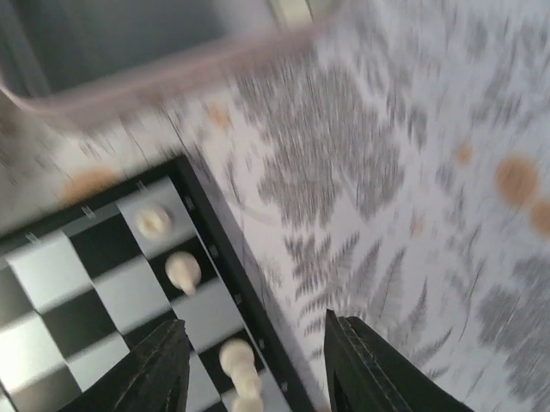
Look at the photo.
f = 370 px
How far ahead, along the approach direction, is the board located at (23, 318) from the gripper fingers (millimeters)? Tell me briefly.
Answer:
77 mm more.
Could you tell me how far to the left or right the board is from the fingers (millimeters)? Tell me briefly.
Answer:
Roughly 129 mm to the left.
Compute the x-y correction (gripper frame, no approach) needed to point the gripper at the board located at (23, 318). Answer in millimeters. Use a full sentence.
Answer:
It's 129 mm to the left and 65 mm down in the gripper's frame.
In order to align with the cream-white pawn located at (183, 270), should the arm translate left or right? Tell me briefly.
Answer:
I'm going with left.
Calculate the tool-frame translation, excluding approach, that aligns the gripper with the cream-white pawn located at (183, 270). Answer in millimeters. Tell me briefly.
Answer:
You'd move 46 mm to the left and 49 mm down.
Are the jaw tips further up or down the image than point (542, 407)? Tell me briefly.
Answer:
The jaw tips are further up in the image.
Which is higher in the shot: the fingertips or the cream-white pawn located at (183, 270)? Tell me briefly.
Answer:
In the shot, the cream-white pawn located at (183, 270) appears higher than the fingertips.
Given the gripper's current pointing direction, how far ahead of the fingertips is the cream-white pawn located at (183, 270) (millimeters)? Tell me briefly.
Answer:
Around 101 mm to go.
